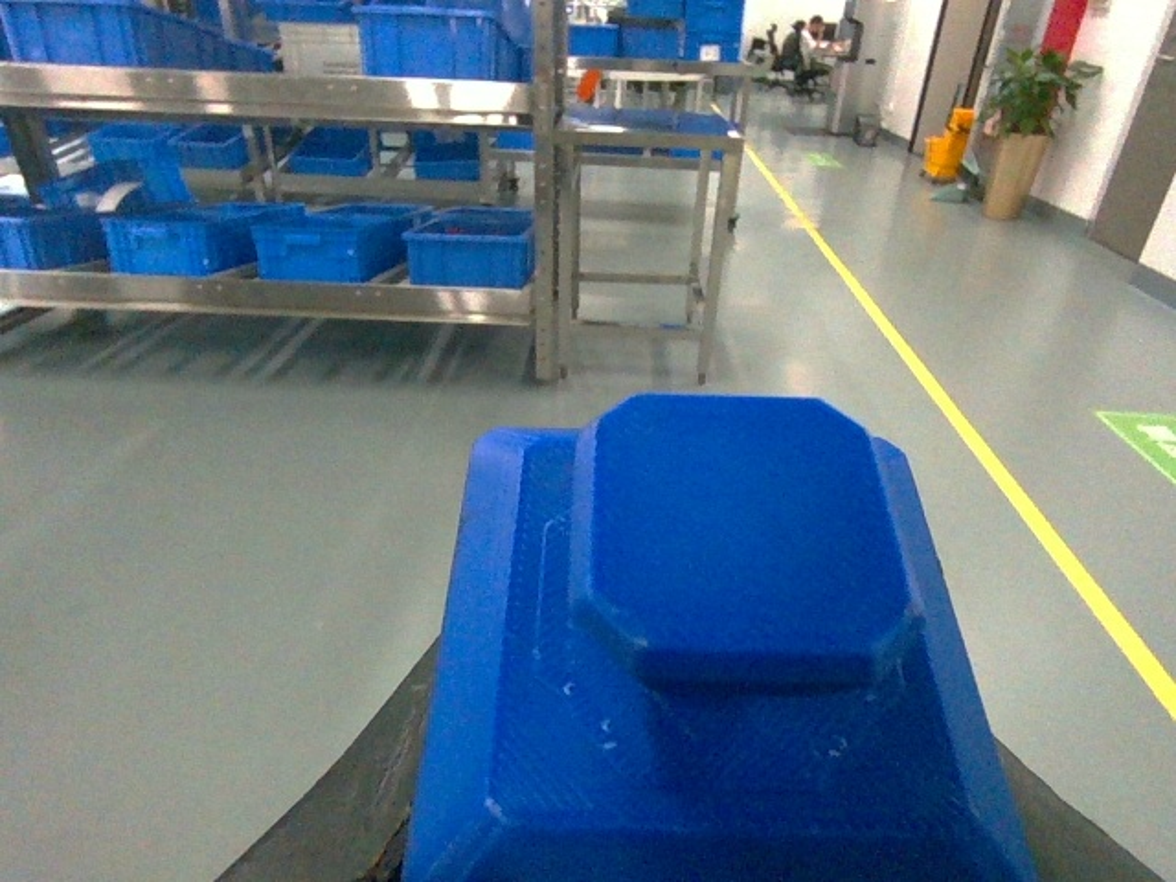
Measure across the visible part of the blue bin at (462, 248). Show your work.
Physical size: about 35.8 cm
Opposite edges: (408, 248), (533, 248)
Size in pixels = 533 - 408 = 125 px
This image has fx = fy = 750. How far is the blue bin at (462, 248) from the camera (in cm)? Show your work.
Distance = focal length * physical size / size in pixels = 750 * 35.8 / 125 = 214.8 cm
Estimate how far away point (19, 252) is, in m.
2.112
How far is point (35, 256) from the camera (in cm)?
212.2
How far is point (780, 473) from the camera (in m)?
0.066
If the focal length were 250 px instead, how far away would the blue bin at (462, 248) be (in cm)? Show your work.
Distance = focal length * physical size / size in pixels = 250 * 35.8 / 125 = 71.6 cm
